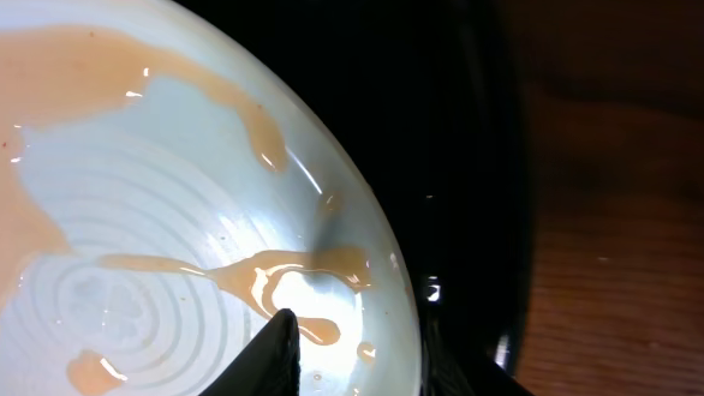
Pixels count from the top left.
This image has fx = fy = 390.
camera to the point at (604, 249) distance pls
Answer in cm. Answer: 10.7 cm.
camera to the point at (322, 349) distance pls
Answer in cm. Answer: 12.3 cm.
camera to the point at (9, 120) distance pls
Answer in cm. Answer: 11.3 cm.
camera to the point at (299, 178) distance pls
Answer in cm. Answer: 10.8 cm.
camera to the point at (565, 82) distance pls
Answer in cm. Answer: 9.3 cm.
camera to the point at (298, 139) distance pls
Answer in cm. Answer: 10.5 cm.
